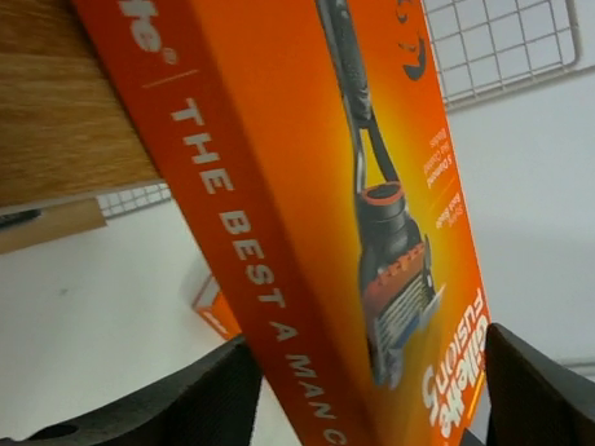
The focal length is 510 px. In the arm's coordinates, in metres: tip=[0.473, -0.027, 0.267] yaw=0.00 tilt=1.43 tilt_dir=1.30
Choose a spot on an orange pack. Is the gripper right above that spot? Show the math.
Orange pack: at (277, 84)
Spot straight below the gripper: (368, 336)
Gap right in the picture ≈ -0.070 m
Gap up in the picture ≈ 0.030 m
Picture right, in the arm's axes = (cos(yaw), sin(yaw)) = (cos(0.00), sin(0.00)) = (1.000, 0.000)
Picture up, in the arm's axes = (-sin(yaw), cos(yaw)) = (0.000, 1.000)
Move = gap right * picture right + gap up * picture up = -0.070 * (1.000, 0.000) + 0.030 * (0.000, 1.000) = (-0.070, 0.030) m
New position = tip + move = (0.473, -0.027) + (-0.070, 0.030) = (0.403, 0.003) m
Length of the move = sqrt((-0.070)^2 + 0.030^2) = 0.076 m
Lined up (within 0.02 m)? 0.076 >= 0.02, so no
